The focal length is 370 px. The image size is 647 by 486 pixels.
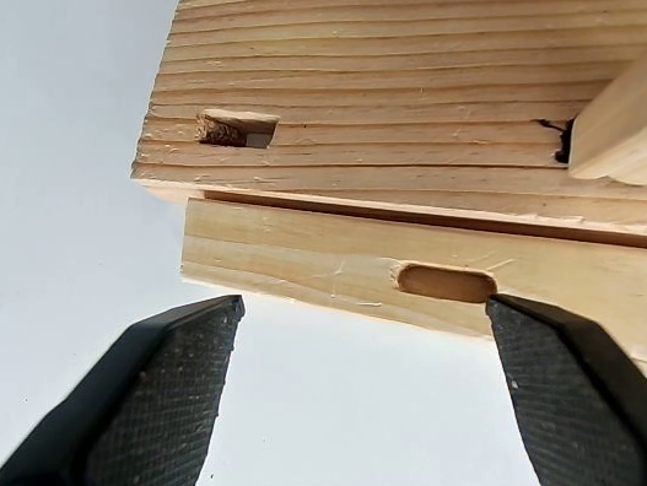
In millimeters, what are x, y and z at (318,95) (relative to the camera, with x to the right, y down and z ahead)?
(-1, -53, 143)

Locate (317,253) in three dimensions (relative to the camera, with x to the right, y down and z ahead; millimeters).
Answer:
(-2, 4, 132)

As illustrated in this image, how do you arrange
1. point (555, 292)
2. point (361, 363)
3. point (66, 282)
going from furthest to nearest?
1. point (66, 282)
2. point (361, 363)
3. point (555, 292)

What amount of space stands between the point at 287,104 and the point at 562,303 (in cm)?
11.6

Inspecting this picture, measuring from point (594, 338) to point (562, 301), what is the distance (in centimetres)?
4.3

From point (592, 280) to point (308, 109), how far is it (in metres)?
0.11

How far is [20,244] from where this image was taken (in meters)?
0.23

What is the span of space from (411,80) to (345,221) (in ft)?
0.17

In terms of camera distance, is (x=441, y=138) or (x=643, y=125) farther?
(x=441, y=138)

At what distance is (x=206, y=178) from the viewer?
0.502 feet

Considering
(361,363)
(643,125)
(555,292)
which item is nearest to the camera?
(643,125)

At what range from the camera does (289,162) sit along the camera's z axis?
0.14m

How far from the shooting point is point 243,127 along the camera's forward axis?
0.16 m

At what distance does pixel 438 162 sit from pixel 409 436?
0.09 m

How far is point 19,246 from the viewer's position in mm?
231

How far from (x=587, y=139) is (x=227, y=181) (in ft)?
0.39

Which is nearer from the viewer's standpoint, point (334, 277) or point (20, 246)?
point (334, 277)

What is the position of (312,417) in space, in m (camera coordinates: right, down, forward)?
(-0.004, 0.066, 0.135)

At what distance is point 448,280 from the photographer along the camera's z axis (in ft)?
0.38

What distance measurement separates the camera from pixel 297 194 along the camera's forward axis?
135 mm

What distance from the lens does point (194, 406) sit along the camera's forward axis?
0.07 m

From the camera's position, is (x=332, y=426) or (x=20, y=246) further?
(x=20, y=246)

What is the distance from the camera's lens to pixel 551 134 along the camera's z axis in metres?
0.11
